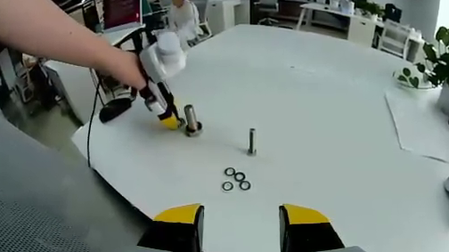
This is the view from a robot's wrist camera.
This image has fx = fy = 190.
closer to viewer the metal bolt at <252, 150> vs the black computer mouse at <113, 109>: the metal bolt
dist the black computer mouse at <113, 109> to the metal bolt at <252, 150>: 418mm
